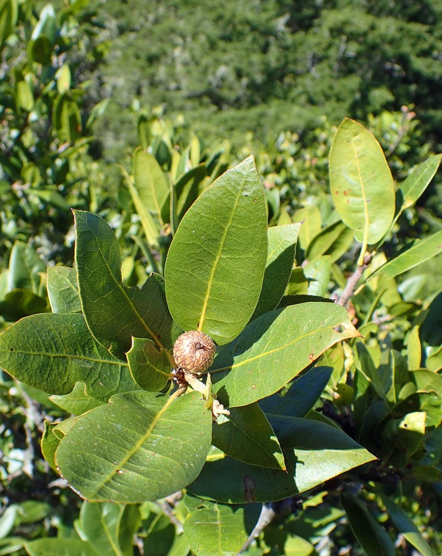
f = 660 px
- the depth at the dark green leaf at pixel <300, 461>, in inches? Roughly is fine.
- In this image, the depth of the dark green leaf at pixel <300, 461> is roughly 9 inches.
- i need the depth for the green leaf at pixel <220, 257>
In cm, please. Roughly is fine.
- The green leaf at pixel <220, 257> appears at a camera distance of 21 centimetres.
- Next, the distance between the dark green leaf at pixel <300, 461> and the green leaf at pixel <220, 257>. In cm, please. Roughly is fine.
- Straight-line distance, the dark green leaf at pixel <300, 461> to the green leaf at pixel <220, 257>: 8 centimetres.
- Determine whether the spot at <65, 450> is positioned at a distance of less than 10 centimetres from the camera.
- no
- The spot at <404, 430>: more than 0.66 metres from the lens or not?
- no
